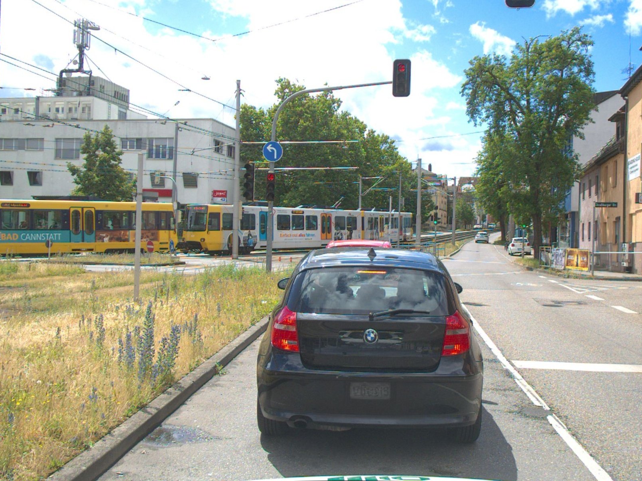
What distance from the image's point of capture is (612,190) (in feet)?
113

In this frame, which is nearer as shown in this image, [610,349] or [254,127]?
[610,349]

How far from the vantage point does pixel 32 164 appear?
74261mm

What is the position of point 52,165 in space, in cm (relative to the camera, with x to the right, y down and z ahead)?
(-3002, -797, 7361)

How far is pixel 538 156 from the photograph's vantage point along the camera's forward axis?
3596 cm

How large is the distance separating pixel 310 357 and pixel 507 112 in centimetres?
3841

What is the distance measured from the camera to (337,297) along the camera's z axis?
16.4ft

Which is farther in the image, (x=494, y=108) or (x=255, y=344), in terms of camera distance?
(x=494, y=108)

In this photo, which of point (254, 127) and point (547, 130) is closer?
point (547, 130)

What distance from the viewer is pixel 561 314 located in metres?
13.4

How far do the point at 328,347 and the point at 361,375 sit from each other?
321 millimetres

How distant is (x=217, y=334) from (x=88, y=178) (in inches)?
2242

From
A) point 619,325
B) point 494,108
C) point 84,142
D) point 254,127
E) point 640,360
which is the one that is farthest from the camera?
point 254,127

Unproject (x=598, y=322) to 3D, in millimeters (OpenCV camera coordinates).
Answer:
(5289, 1494, 12179)

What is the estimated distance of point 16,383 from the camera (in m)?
5.55

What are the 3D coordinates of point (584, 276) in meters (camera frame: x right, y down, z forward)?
(10.95, 1.43, 26.54)

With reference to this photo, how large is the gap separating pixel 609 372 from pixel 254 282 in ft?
28.8

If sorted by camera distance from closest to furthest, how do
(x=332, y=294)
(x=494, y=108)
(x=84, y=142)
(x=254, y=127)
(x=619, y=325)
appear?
(x=332, y=294)
(x=619, y=325)
(x=494, y=108)
(x=84, y=142)
(x=254, y=127)

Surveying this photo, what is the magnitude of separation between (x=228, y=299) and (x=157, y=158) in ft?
203

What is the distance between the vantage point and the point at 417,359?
442 centimetres

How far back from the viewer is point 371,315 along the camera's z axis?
173 inches

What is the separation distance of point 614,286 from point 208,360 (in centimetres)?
1748

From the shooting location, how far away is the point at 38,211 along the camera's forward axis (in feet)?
127
